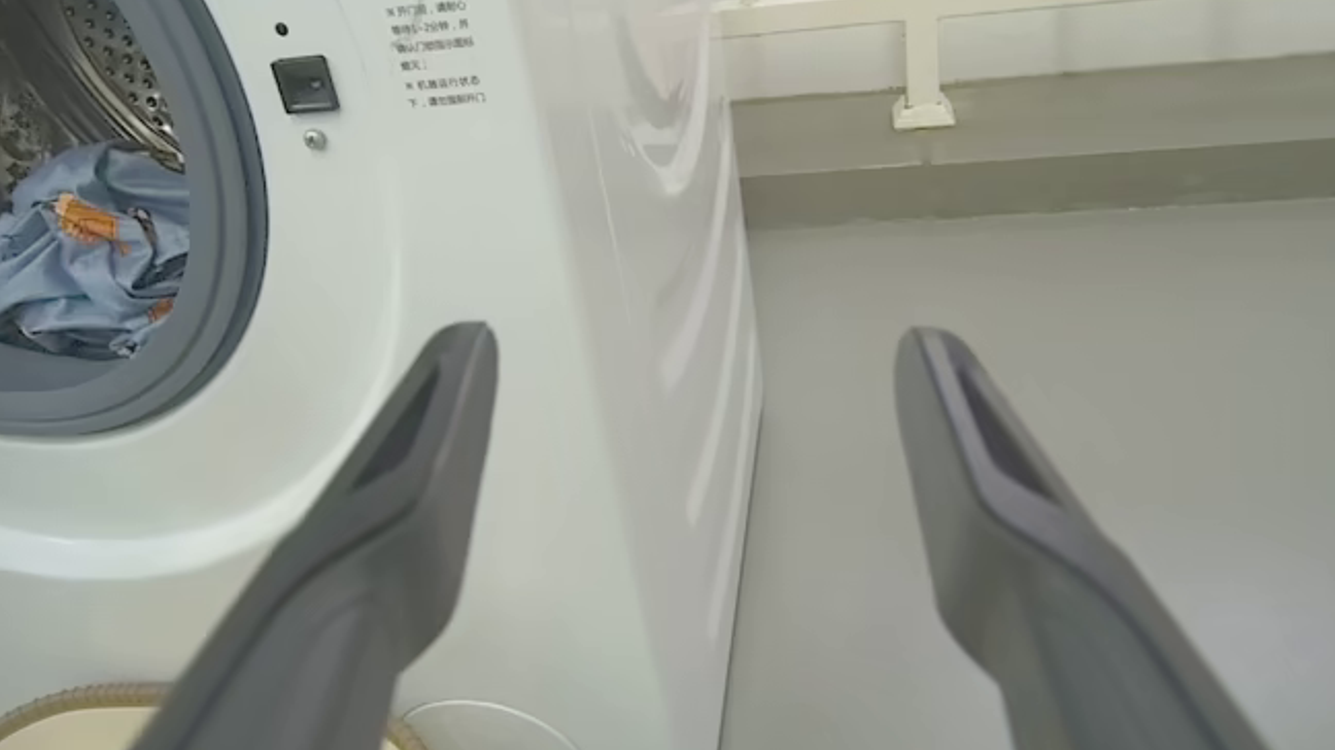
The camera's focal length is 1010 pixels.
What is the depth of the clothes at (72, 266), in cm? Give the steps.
Physical size ≈ 11.4 cm
Opposite edges: (34, 344), (131, 151)
Size in the image = √((131 − 34)² + (344 − 151)²) = 216 px
Distance = focal length × physical size ÷ size in the image = 1010 × 11.4 ÷ 216 = 53.3 cm
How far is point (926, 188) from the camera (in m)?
1.203
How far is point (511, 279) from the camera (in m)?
0.397
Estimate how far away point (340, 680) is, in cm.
7.2
